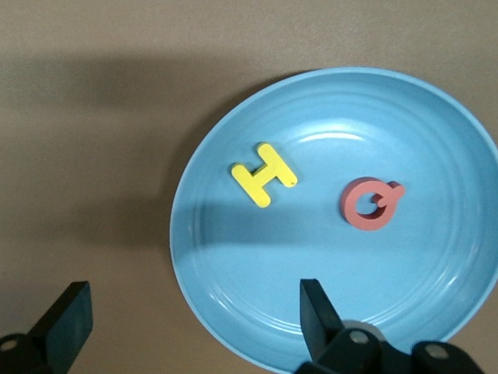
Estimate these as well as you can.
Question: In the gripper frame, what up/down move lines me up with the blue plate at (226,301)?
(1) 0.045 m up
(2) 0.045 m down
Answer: 2

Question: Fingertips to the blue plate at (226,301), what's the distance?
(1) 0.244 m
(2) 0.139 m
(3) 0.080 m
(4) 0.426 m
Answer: 3

